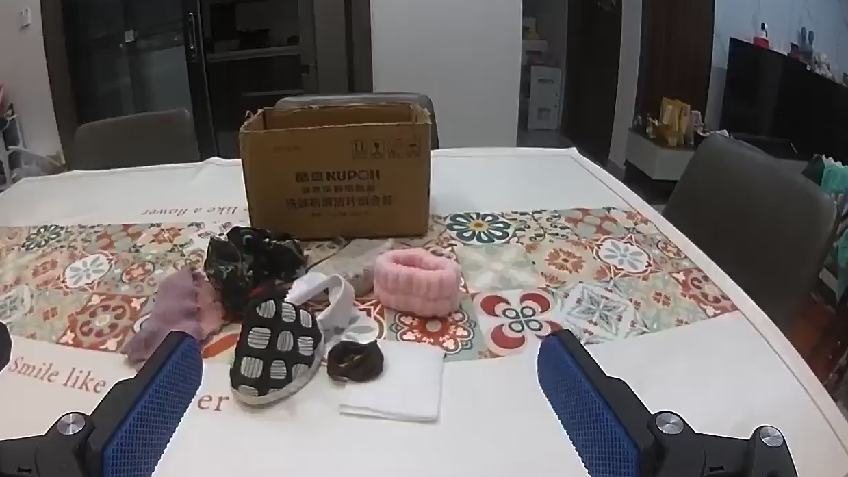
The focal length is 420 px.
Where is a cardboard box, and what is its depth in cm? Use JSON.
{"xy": [335, 179], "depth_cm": 51.1}
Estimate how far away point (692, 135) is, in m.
2.047
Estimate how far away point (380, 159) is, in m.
0.502
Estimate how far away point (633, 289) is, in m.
0.418
